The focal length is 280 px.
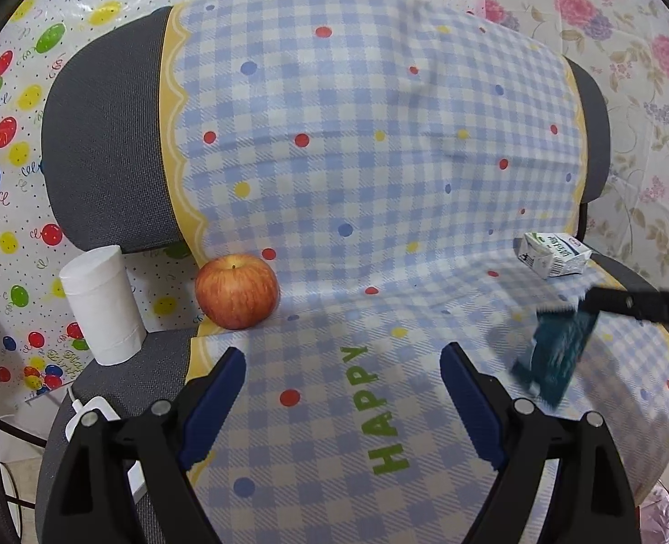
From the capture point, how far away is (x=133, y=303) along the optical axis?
23.4 centimetres

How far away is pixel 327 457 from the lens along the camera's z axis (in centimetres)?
15.3

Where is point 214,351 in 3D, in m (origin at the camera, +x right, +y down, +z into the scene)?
(-0.111, 0.073, 0.235)

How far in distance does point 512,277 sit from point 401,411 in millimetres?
233

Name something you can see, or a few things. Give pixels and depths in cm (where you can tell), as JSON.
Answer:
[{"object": "milk carton", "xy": [554, 254], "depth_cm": 29.6}, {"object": "teal wrapper", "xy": [555, 355]}]

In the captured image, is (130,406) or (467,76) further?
(467,76)

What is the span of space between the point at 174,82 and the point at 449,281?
36.7 centimetres

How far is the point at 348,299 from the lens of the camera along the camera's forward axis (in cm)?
29.9

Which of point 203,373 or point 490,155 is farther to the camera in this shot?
point 490,155

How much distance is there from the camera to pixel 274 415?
0.600 feet

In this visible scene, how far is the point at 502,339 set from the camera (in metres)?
0.218

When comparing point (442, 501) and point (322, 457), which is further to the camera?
point (322, 457)

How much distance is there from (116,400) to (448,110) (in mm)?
439

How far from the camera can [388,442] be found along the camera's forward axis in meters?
0.156

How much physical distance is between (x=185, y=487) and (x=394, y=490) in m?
0.139

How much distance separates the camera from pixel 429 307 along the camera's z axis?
0.911 ft

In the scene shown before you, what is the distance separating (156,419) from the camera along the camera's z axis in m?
0.061

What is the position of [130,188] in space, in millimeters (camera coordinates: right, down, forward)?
(-197, -81, 210)
